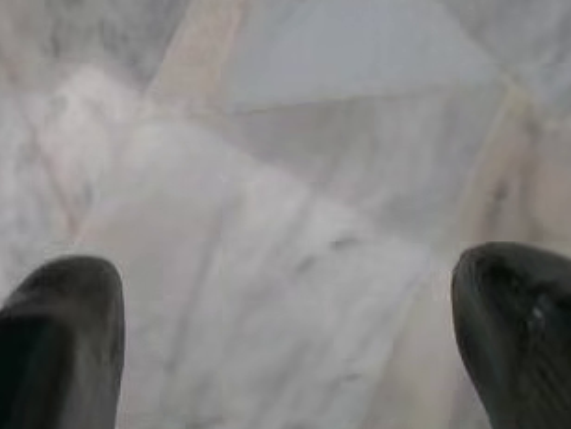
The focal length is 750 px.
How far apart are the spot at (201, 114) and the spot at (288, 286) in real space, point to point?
That's roughly 7.5 inches.
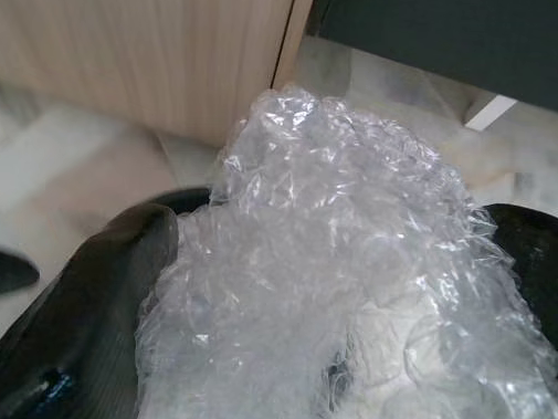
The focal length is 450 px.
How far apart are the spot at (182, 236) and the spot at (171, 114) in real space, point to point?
That's roughly 24.4 inches.
